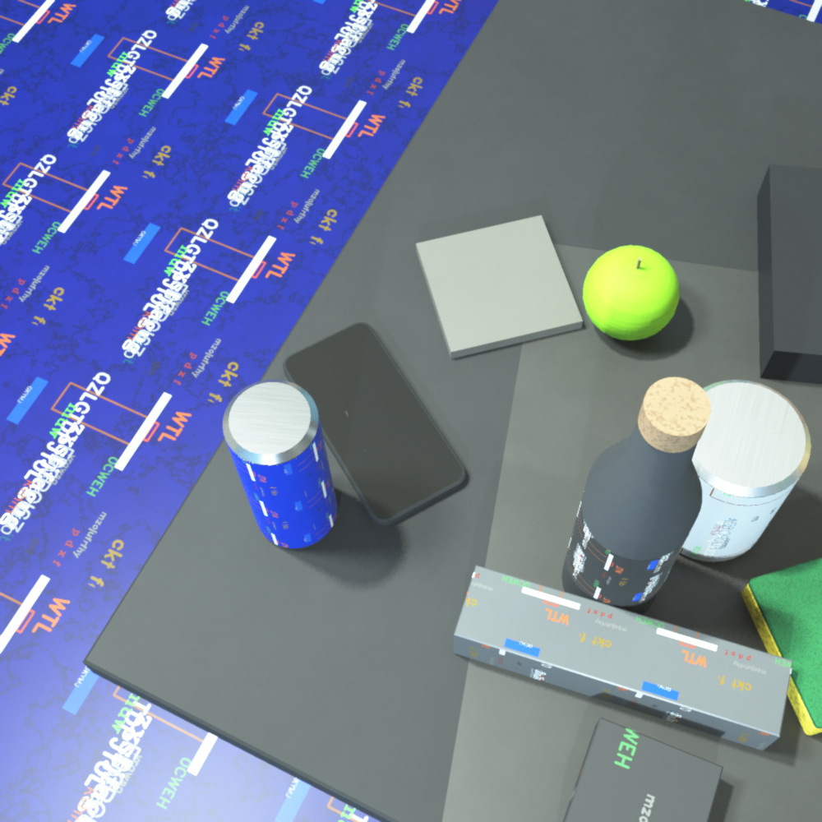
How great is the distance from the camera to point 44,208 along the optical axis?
6.393 ft

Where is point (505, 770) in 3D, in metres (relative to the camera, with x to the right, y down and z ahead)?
(0.055, 0.209, 0.658)

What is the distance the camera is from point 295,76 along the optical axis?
6.815ft

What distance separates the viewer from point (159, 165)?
1.987 m

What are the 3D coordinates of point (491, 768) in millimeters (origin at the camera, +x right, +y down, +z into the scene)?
(47, 209, 659)

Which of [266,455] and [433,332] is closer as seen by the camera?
[266,455]

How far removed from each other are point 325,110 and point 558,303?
1.350 m

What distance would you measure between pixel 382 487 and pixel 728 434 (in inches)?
8.83

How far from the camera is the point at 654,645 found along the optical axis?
0.650 metres

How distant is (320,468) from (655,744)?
246mm

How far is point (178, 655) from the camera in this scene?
0.695m

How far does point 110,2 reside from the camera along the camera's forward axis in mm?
2179

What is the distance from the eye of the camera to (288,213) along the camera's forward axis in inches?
76.03

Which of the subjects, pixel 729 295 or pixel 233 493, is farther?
pixel 729 295

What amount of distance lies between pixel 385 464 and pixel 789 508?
0.864 ft

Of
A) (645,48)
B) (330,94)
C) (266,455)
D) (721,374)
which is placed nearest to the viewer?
(266,455)

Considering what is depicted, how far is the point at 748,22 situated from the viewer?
0.932 metres
